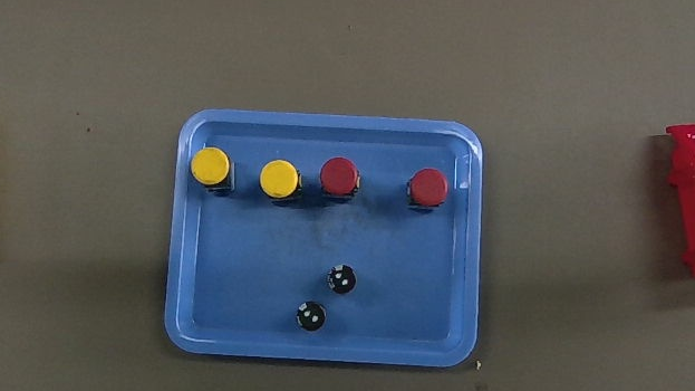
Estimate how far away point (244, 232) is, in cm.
85.1
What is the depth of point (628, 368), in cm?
83.9
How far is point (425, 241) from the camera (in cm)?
84.9
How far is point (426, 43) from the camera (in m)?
0.879
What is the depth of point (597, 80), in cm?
87.7
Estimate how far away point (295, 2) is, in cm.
88.4
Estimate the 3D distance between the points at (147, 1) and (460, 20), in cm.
36.2
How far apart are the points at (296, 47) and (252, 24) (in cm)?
5.7
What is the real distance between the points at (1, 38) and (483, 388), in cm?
67.2
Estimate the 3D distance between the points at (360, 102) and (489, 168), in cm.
16.3
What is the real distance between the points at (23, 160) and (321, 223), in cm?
34.1
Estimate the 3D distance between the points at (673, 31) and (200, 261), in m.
0.599
